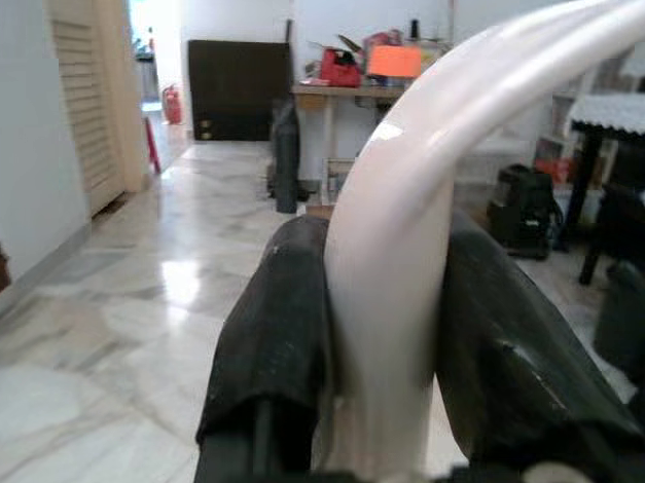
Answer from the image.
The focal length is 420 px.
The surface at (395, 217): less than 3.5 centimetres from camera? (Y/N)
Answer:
N.
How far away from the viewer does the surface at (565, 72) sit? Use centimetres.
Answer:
Approximately 7.9 centimetres.
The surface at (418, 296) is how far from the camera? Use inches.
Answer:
Approximately 2.6 inches.
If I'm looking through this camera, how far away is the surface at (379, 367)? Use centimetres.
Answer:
Approximately 7.1 centimetres.
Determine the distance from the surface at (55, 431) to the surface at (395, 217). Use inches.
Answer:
Approximately 45.9 inches.
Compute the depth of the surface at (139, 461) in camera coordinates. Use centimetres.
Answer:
Approximately 89.1 centimetres.
